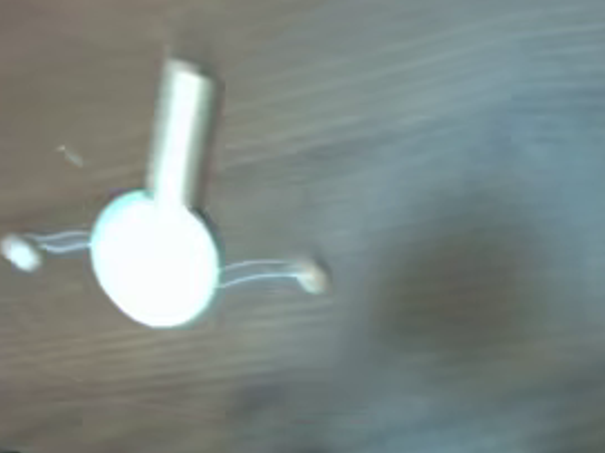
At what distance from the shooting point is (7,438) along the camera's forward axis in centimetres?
32.9

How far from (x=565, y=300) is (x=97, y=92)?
21.3 centimetres

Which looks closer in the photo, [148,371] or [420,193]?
[420,193]

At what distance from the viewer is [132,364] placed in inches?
12.35

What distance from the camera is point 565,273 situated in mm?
266

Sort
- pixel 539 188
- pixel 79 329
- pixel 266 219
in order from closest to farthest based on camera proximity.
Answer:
pixel 539 188 → pixel 266 219 → pixel 79 329

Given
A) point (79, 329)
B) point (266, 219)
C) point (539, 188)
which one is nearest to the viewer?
point (539, 188)

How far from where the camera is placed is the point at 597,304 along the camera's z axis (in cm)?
26.3

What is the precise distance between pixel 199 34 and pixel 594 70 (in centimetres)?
16.0

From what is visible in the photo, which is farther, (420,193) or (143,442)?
(143,442)

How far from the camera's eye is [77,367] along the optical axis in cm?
32.1

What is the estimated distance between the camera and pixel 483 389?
0.274 metres

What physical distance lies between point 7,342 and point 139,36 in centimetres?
14.6

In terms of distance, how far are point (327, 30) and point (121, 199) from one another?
111mm

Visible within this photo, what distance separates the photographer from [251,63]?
11.86 inches

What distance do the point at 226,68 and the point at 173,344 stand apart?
118mm

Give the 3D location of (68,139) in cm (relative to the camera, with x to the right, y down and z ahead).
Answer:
(-10.1, -3.8, 32.3)

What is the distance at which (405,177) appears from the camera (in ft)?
0.930

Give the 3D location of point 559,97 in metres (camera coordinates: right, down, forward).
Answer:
(0.098, -0.049, 0.268)

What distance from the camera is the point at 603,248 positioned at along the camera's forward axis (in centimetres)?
26.3

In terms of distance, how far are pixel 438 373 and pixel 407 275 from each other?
0.040m

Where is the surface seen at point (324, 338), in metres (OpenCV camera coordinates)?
(0.010, 0.045, 0.291)
